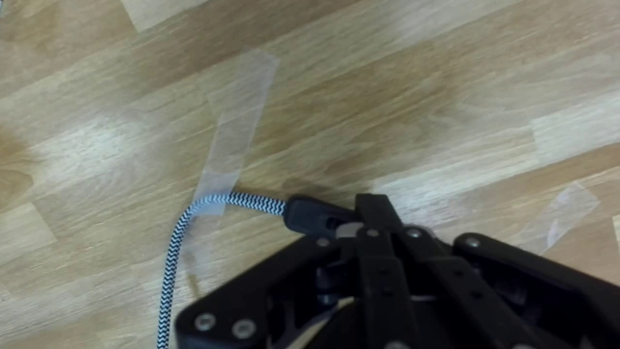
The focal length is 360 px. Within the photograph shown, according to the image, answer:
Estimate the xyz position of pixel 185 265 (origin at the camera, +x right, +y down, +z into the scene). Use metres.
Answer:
(-0.070, 0.050, 0.199)

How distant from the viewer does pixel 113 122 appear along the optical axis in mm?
175

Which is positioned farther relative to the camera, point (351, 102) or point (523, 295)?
point (351, 102)

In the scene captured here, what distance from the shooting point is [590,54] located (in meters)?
0.15

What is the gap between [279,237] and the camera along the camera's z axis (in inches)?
7.54

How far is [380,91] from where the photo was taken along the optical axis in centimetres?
16.4

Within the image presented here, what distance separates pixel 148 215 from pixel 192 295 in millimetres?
54

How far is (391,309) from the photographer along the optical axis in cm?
8.1

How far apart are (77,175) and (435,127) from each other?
0.18 metres

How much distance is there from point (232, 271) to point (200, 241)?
0.080 feet

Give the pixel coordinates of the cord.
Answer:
[171,267]

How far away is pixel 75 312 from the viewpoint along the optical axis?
0.21 meters

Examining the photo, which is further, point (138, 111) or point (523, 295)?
point (138, 111)

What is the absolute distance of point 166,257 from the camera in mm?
198

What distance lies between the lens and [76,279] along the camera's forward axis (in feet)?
0.68

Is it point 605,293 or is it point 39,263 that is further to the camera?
point 39,263

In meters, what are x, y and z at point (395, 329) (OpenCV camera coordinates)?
(0.018, 0.032, 0.074)
